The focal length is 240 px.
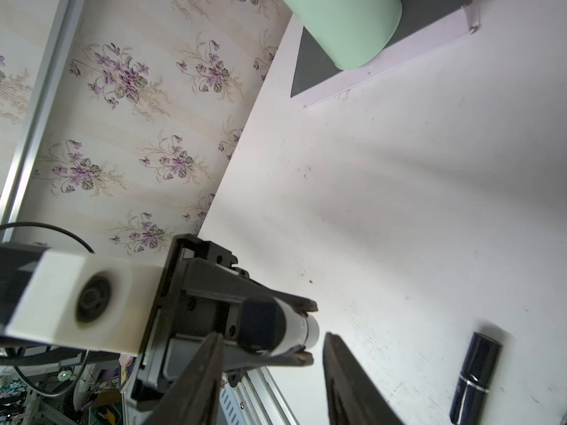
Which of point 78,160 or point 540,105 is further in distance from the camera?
point 78,160

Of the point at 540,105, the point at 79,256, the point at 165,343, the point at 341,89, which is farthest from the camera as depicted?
the point at 341,89

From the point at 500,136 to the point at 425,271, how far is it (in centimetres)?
15.0

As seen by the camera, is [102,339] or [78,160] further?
[78,160]

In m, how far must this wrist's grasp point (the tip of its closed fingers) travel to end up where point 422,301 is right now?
0.24

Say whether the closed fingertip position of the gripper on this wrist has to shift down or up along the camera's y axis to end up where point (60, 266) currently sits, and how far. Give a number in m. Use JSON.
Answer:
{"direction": "up", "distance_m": 0.031}

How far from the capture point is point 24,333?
0.08 meters

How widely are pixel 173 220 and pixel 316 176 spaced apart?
1.534ft

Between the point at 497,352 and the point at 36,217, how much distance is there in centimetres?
79.8

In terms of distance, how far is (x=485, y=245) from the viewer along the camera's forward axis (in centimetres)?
24.6

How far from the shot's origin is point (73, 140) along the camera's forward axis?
49.2 centimetres

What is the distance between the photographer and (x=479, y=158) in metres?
0.27

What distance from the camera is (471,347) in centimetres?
22.5

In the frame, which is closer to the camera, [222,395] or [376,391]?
[376,391]

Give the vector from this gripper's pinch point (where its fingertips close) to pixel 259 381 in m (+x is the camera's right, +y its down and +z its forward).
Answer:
(-0.035, 0.211, 0.299)

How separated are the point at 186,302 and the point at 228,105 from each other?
23.75 inches

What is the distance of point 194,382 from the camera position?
6.8cm

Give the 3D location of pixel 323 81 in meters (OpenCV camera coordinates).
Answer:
(0.067, -0.207, 0.409)

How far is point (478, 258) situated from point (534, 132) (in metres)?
0.12

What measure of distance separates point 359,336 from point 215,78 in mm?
620

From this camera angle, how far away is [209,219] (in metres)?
0.65

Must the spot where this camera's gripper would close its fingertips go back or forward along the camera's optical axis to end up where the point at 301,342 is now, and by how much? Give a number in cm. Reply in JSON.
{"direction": "forward", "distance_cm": 2.6}

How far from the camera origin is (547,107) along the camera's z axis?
0.24 m

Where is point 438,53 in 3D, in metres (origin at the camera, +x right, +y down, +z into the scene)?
(0.202, -0.195, 0.325)

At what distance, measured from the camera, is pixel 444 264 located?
0.867 feet

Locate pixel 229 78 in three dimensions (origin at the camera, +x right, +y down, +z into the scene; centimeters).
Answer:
(-14.6, -33.3, 62.5)

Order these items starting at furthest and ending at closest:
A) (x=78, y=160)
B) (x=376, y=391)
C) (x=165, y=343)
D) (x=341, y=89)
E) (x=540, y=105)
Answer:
(x=78, y=160) > (x=341, y=89) > (x=540, y=105) > (x=165, y=343) > (x=376, y=391)
